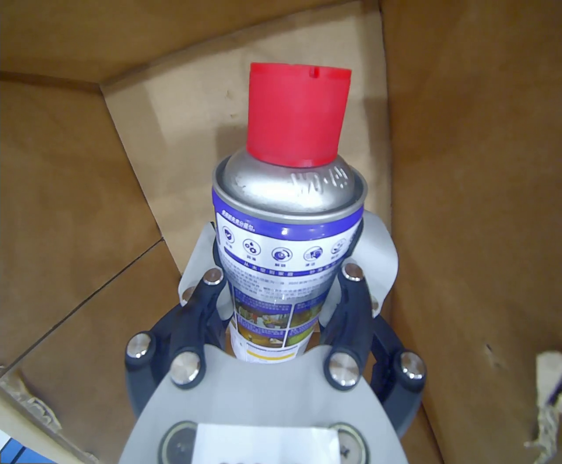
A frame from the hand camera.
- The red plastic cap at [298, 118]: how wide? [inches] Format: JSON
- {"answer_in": 1.3}
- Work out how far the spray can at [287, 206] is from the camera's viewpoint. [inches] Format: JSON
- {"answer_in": 2.7}
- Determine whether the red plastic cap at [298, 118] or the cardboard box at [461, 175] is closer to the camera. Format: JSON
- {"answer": "red plastic cap"}
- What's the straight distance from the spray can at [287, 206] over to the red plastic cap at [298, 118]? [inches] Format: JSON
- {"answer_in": 1.1}
